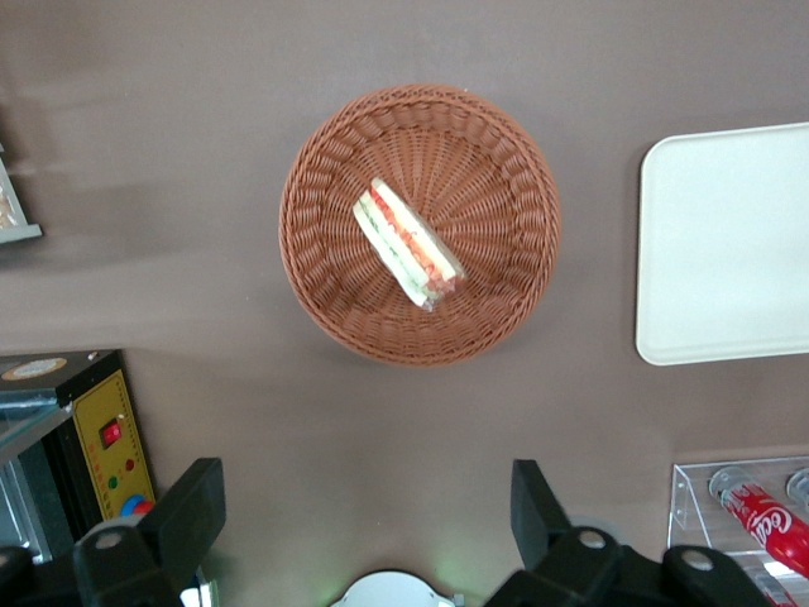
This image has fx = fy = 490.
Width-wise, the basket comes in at 11.4 inches.
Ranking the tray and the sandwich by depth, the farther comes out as the tray.
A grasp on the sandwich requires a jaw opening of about 2.1 inches.
